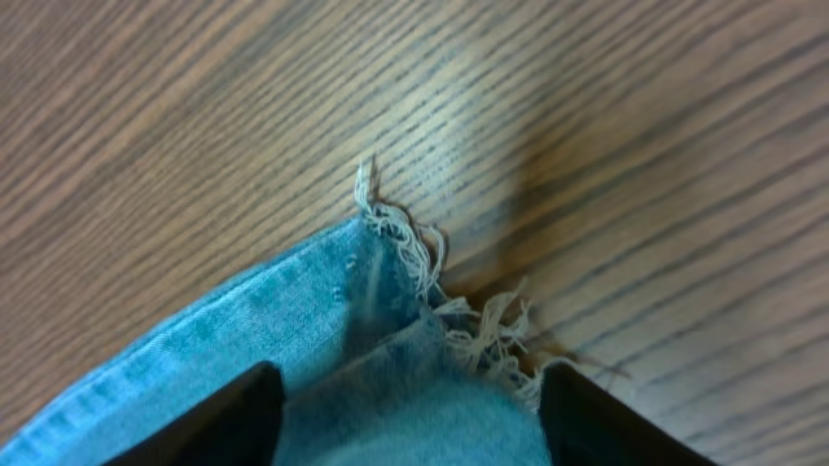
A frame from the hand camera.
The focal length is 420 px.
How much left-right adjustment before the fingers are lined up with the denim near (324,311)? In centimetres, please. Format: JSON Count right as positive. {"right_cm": -2.8}
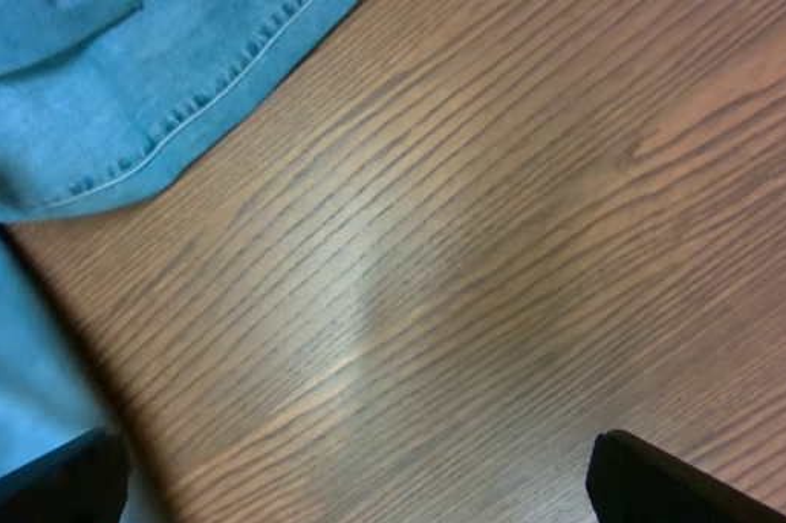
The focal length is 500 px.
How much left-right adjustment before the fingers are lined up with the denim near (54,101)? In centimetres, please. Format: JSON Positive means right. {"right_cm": -20.4}
